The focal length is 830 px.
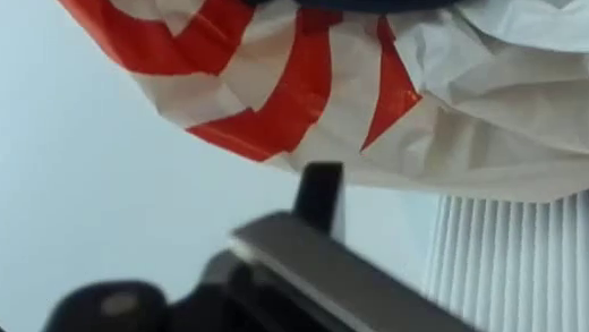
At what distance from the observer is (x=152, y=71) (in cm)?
31.5

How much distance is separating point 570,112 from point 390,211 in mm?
141

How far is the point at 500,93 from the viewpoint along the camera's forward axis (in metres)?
0.33

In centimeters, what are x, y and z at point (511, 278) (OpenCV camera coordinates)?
(9.0, 4.6, 34.1)

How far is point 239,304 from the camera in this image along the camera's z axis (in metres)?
0.11

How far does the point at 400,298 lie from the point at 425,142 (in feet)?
0.82

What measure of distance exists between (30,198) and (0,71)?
0.10 m

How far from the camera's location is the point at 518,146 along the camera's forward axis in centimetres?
34.5

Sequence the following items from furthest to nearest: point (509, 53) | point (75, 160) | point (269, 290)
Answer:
point (75, 160)
point (509, 53)
point (269, 290)

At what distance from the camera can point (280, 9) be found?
335 mm

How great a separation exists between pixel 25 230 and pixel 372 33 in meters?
0.35

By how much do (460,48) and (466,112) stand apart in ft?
0.09

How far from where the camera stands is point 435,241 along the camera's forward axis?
37.7 cm

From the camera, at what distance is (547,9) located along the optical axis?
296 millimetres

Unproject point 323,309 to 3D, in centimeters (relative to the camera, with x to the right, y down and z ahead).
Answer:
(0.4, 1.7, 10.5)

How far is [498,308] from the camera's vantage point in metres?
0.33

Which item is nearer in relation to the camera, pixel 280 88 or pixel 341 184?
pixel 341 184

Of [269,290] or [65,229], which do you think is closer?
[269,290]

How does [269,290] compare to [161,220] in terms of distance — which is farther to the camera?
[161,220]

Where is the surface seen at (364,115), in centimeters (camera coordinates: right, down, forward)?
(2.9, -2.1, 34.4)

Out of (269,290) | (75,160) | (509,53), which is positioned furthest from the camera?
(75,160)

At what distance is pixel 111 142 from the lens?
520mm

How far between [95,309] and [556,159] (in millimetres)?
270
